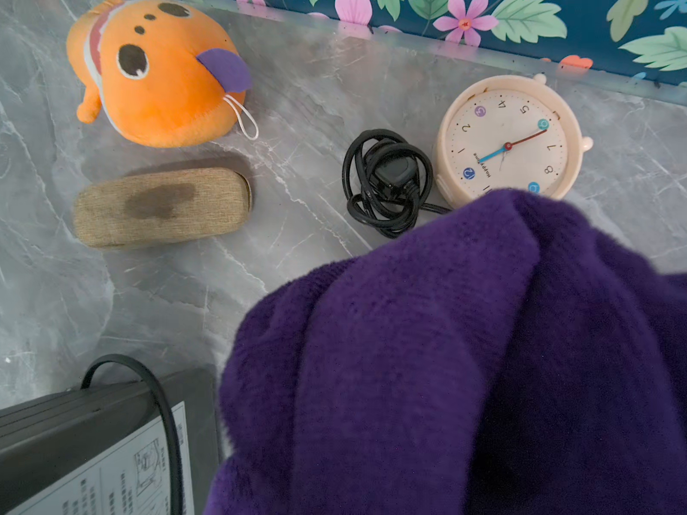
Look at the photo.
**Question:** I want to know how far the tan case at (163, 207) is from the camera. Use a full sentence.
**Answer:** The tan case at (163, 207) sits 26.3 centimeters from the camera.

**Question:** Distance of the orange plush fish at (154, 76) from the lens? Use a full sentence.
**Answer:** From the viewpoint of this photo, the orange plush fish at (154, 76) is 21.3 centimeters away.

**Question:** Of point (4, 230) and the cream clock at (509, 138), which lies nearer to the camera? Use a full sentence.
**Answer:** Between the cream clock at (509, 138) and point (4, 230), the nearer to the camera turns out to be the cream clock at (509, 138).

